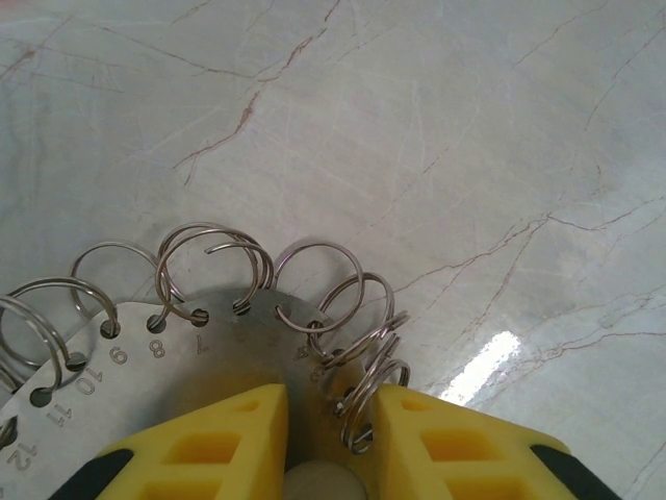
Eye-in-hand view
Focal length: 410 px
Please determine how far apart point (597, 309) and point (356, 229) are. (Unit: metres) Digits only.
=> 0.073
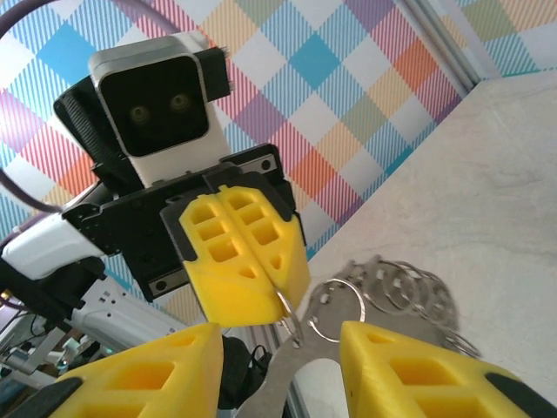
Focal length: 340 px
Please determine how far apart point (70, 112) and point (61, 197) are. (Unit: metres) Digits only.
=> 0.590
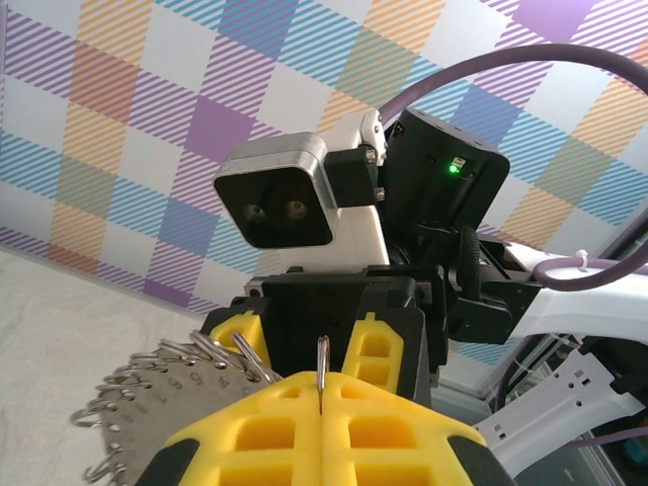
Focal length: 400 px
Please determine how far apart point (489, 140) and point (287, 96) are. (Unit: metres) Digits only.
=> 0.311
